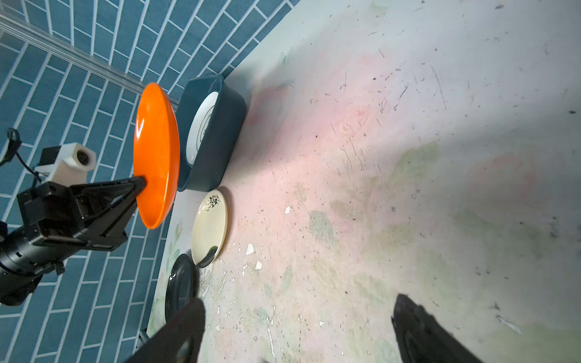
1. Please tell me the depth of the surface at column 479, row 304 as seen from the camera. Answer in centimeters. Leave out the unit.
14.2
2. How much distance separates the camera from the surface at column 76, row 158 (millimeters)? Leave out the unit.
264
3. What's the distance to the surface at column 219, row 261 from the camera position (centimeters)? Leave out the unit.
40.0
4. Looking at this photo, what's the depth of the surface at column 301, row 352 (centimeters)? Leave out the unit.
23.0
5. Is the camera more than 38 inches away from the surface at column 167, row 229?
No.
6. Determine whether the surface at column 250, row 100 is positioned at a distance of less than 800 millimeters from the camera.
Yes.
